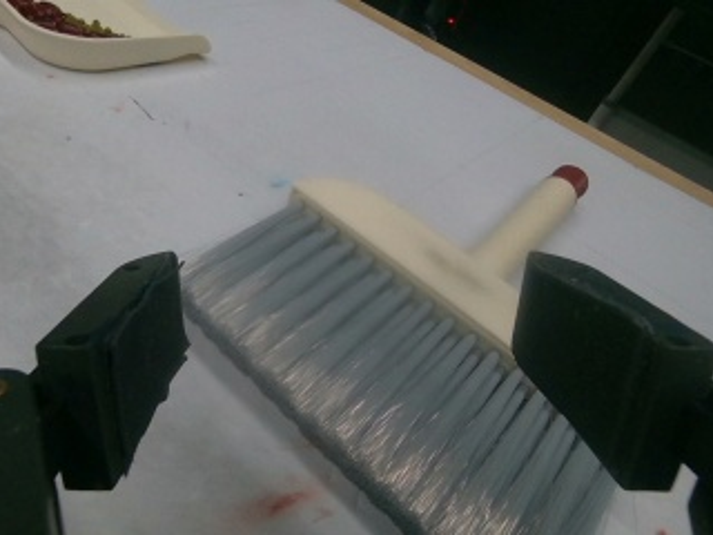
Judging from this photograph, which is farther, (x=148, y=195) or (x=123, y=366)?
(x=148, y=195)

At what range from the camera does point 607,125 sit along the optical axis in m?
1.540

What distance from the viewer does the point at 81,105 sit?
0.234 meters

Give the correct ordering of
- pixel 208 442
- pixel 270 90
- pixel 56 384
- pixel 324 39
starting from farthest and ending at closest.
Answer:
pixel 324 39, pixel 270 90, pixel 208 442, pixel 56 384

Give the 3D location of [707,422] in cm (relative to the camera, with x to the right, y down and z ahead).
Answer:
(4.6, 2.1, 6.9)

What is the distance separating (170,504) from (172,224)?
112 millimetres

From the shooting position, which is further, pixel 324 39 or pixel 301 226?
pixel 324 39

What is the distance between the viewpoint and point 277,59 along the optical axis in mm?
342

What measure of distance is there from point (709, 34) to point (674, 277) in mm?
1386

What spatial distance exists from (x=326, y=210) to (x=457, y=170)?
5.28 inches

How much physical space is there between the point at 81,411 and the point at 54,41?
0.844 feet

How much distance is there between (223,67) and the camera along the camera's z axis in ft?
1.012

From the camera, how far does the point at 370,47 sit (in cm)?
41.1

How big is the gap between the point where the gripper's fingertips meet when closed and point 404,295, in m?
0.075

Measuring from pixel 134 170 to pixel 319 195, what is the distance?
87 mm

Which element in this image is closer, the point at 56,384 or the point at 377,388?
the point at 56,384

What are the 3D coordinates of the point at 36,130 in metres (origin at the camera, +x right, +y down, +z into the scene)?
(-0.149, -0.064, 0.211)

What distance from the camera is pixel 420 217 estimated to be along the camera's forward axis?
0.843 feet

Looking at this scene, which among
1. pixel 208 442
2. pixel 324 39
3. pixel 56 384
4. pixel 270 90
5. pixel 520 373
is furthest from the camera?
pixel 324 39

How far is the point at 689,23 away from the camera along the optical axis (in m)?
1.327

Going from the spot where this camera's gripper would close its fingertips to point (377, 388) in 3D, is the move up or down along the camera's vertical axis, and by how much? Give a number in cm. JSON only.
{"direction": "down", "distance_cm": 3.3}

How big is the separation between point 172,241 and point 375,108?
7.58 inches

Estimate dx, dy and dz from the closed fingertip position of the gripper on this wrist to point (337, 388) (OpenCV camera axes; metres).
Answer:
(-0.004, 0.032, 0.041)

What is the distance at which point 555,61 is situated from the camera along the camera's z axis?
162.6cm

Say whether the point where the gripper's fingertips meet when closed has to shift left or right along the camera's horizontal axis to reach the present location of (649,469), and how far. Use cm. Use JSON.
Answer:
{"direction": "right", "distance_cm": 4.4}

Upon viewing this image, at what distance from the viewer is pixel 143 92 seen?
0.260 metres

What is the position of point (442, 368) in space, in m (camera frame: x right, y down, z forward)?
(0.029, 0.034, 0.167)
